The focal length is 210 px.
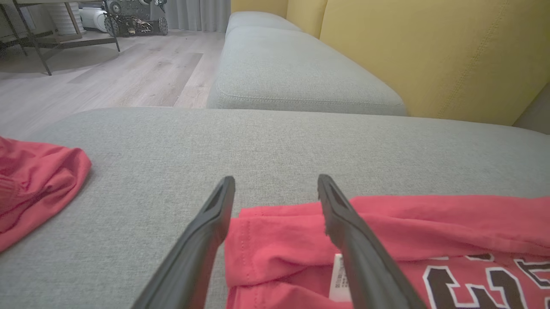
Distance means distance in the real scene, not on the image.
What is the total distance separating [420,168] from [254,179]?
20.1 centimetres

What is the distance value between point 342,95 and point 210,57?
181.9 centimetres

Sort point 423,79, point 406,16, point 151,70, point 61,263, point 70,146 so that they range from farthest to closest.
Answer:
point 151,70, point 406,16, point 423,79, point 70,146, point 61,263

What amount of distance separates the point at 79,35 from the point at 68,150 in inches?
119.41

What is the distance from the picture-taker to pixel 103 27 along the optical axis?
2.350m

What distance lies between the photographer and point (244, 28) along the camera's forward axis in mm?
1164

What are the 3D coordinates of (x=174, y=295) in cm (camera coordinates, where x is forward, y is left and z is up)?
(5.3, 2.6, -3.4)

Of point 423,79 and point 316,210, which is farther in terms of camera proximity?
point 423,79

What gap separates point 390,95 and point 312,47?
0.446 m

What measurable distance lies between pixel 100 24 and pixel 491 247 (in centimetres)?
355.3

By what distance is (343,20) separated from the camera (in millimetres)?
1051

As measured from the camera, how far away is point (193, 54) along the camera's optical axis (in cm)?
199.2

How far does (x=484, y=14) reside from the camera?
0.431m

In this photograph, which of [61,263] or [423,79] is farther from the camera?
[423,79]

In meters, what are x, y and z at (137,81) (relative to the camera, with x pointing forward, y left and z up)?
(1.350, 0.903, 0.541)

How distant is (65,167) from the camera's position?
0.618 ft

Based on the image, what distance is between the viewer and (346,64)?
0.737m

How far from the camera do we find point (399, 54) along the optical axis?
2.188ft

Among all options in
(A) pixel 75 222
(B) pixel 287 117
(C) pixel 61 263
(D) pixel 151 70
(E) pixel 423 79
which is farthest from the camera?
(D) pixel 151 70

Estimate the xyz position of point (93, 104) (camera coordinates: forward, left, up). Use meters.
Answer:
(1.053, 0.941, 0.309)

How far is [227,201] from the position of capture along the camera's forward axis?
0.090 m

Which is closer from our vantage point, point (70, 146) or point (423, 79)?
point (70, 146)

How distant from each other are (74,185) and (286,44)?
89.7cm
